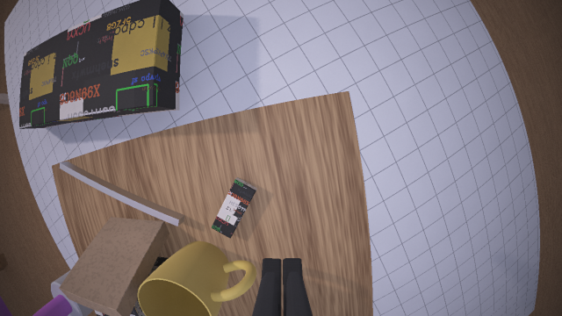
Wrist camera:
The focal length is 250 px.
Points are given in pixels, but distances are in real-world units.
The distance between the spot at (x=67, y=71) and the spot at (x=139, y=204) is 0.18 m.
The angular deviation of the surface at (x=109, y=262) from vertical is 20°.
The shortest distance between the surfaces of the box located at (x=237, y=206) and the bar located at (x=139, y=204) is 0.03 m.
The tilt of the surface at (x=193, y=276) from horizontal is 89°.
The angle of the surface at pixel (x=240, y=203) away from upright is 90°.
